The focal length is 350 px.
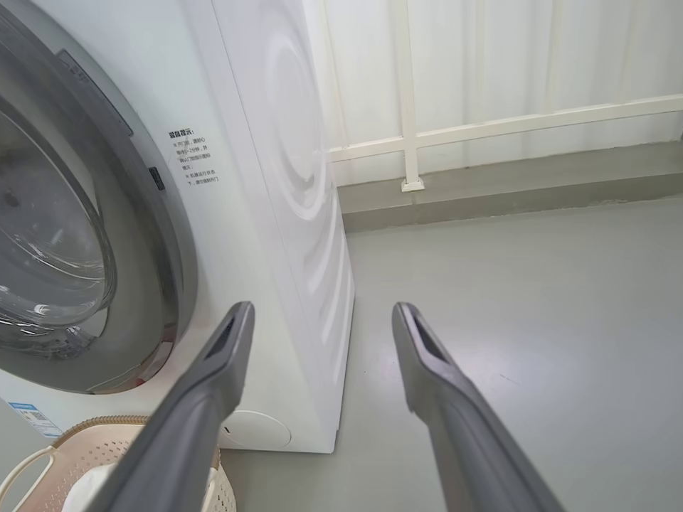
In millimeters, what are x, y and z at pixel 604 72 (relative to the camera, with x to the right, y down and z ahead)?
(750, -525, 1036)

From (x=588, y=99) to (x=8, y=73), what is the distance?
1.333 m

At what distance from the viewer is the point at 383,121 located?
1121mm

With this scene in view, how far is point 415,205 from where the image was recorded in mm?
1090

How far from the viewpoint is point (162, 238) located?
289 mm

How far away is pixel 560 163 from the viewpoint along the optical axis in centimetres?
115.9

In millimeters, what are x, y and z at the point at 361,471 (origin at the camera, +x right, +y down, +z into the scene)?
(28, 308, 502)

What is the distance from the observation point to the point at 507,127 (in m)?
1.049

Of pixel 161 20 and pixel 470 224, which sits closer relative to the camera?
pixel 161 20

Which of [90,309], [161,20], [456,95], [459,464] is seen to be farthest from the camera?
[456,95]

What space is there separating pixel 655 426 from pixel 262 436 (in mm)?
539

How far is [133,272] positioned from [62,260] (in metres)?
0.199

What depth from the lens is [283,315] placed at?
1.215ft

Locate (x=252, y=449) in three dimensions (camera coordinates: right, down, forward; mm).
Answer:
(-134, 290, 511)

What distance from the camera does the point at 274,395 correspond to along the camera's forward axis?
1.438 feet

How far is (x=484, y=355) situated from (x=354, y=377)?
0.237m

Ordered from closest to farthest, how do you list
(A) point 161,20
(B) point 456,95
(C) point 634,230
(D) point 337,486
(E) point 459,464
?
(E) point 459,464 → (A) point 161,20 → (D) point 337,486 → (C) point 634,230 → (B) point 456,95

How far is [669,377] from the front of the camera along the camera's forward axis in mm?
550

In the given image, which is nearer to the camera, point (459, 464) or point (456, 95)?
point (459, 464)

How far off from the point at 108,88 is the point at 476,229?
973 millimetres

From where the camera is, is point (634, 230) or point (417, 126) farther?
point (417, 126)

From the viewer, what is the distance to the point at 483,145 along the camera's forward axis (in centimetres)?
122.2

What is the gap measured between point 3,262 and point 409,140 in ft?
3.308
